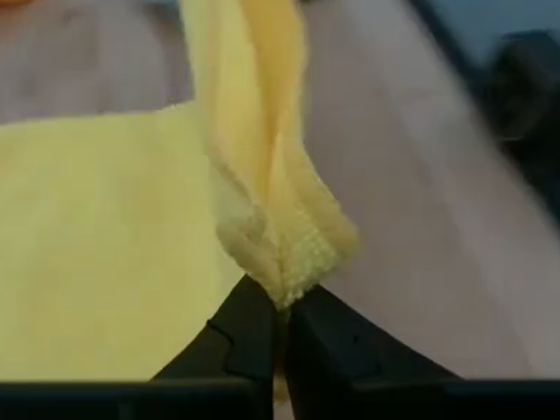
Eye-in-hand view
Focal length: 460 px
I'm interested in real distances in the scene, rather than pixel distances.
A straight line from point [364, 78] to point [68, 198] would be 20.7 cm long.
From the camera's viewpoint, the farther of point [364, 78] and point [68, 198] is point [364, 78].
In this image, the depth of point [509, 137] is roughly 26.4 cm.
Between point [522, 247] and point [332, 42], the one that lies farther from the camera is point [332, 42].
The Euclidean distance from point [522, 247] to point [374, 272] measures 7.6 cm.
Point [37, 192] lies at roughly 26.3 cm from the camera.
